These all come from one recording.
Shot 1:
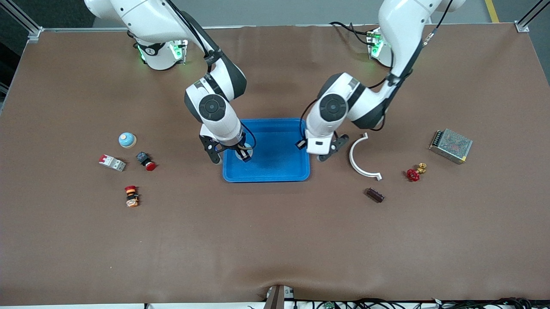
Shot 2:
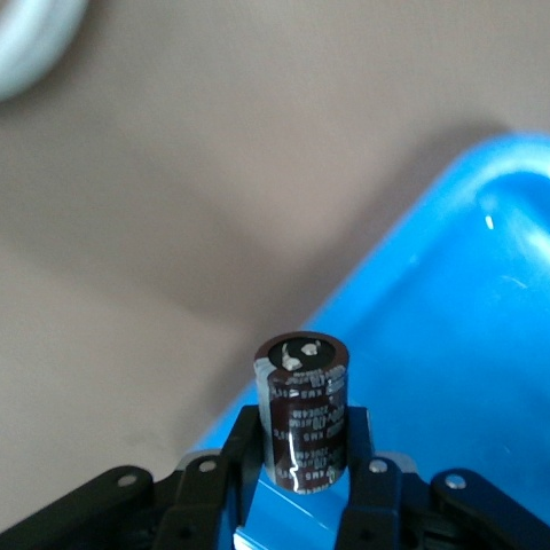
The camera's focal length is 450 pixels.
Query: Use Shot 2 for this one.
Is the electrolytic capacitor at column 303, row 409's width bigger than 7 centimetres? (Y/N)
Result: N.
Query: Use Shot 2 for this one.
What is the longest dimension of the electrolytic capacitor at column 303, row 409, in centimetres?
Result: 5.3 centimetres.
